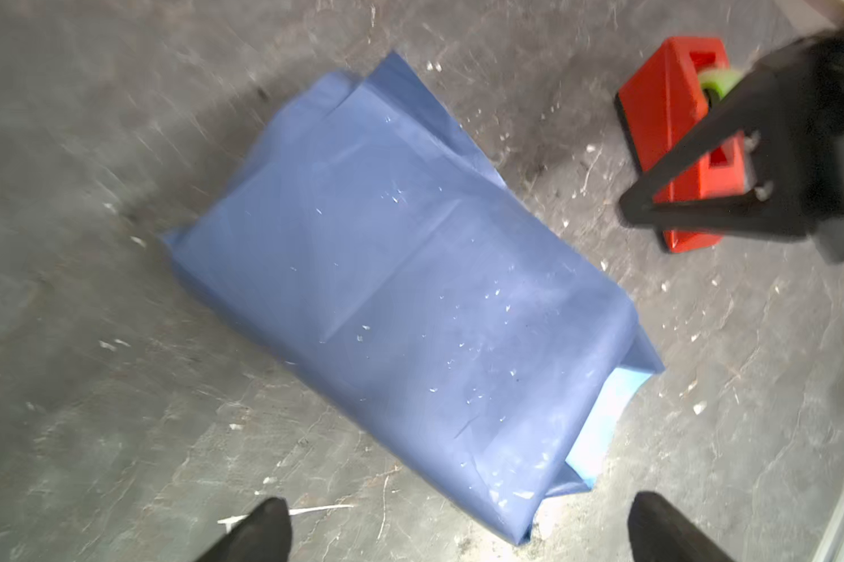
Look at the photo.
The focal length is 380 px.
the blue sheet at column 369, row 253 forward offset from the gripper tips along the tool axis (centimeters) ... 10.9
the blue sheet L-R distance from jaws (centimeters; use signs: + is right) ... -4.3
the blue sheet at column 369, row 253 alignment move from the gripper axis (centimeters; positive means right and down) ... [-4.3, -2.8]
